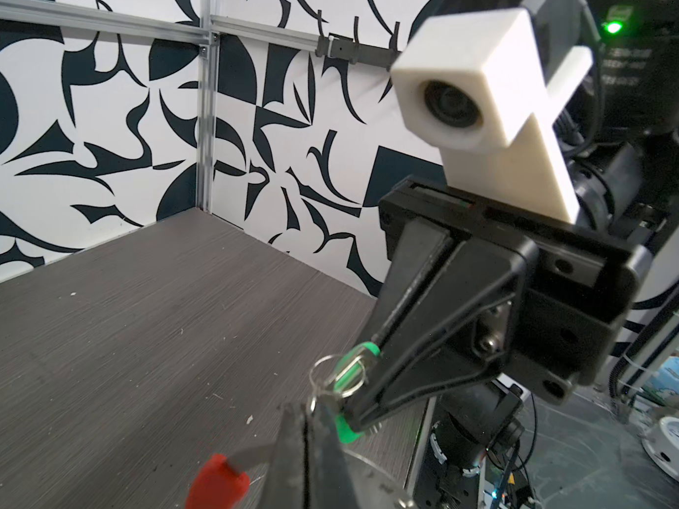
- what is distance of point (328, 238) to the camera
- 0.835 metres
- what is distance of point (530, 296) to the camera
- 0.144 metres
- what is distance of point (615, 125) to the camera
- 0.159 metres
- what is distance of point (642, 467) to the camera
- 0.566 metres
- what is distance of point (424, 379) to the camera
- 0.146 metres
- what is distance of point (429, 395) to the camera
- 0.149 metres
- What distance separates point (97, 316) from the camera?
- 0.523 metres
